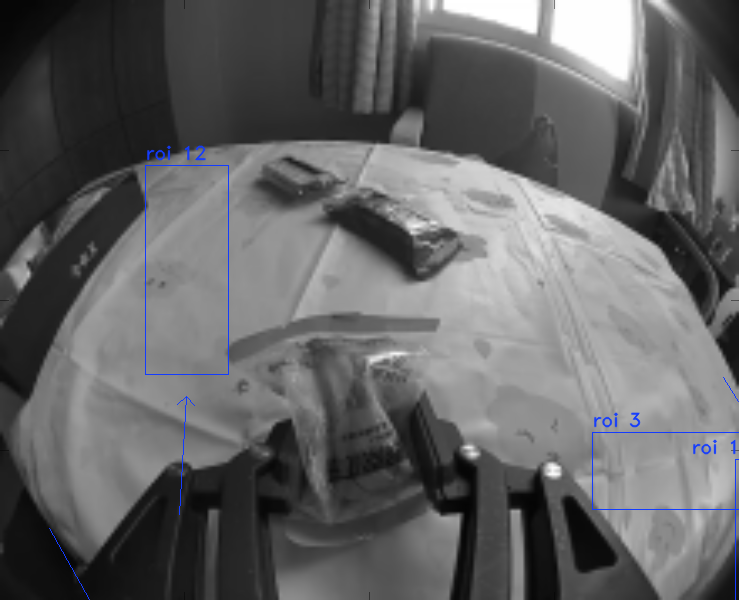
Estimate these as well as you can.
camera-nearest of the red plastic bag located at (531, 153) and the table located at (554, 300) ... the table
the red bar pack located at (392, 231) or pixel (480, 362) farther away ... the red bar pack located at (392, 231)
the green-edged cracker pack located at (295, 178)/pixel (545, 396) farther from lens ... the green-edged cracker pack located at (295, 178)
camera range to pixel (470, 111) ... 714 millimeters
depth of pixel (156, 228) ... 223 millimeters
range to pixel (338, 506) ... 82 millimeters
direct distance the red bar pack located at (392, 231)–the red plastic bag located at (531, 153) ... 551 millimeters
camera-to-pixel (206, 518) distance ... 62 millimeters
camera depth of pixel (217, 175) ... 300 millimeters
